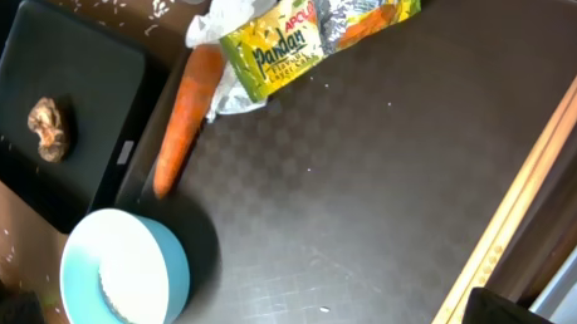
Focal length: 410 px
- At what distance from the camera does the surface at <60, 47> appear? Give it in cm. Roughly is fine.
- 42 centimetres
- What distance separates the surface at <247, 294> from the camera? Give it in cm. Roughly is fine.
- 32 centimetres
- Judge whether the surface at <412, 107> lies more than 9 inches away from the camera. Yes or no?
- yes
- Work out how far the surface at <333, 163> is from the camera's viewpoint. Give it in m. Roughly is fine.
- 0.30 metres
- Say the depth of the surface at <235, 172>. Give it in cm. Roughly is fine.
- 33 centimetres
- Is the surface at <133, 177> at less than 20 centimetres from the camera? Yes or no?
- no
